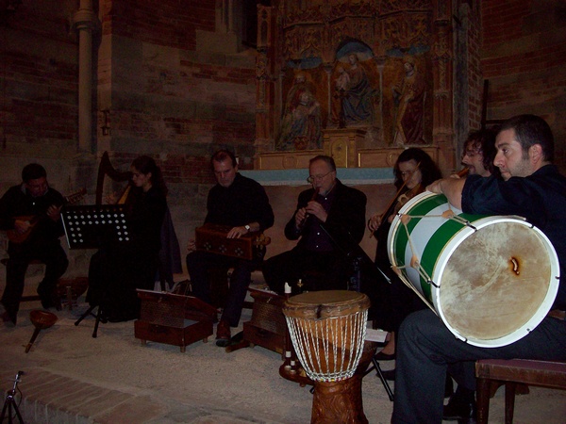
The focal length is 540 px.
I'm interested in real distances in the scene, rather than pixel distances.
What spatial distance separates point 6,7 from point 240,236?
5.04 metres

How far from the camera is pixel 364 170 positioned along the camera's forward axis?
621cm

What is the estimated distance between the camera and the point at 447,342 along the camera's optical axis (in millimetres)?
2346

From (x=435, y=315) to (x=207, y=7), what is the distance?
742cm

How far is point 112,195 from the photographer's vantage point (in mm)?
5605

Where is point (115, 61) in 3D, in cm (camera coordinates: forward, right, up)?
(771, -237, 213)

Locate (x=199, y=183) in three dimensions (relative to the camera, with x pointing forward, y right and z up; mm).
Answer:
(8492, -1301, 448)

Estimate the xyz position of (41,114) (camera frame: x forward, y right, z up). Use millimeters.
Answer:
(7562, -3345, 1355)

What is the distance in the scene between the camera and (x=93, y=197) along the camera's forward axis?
7820 millimetres

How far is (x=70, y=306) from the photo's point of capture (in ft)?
18.5

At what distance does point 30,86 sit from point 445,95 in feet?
18.1

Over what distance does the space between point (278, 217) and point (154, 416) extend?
162 inches

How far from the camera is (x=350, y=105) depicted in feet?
24.5

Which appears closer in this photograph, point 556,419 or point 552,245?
point 552,245

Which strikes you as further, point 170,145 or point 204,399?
point 170,145

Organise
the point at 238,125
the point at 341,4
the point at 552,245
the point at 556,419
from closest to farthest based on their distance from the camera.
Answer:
the point at 552,245 → the point at 556,419 → the point at 341,4 → the point at 238,125

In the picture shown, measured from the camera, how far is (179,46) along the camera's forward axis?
8.34m

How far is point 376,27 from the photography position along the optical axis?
729 cm

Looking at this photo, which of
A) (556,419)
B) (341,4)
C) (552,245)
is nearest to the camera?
(552,245)

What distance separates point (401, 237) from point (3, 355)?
3.17 metres

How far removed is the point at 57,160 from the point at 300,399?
5902 millimetres

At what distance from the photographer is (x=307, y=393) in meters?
3.33

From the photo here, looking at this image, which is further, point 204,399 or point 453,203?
point 204,399
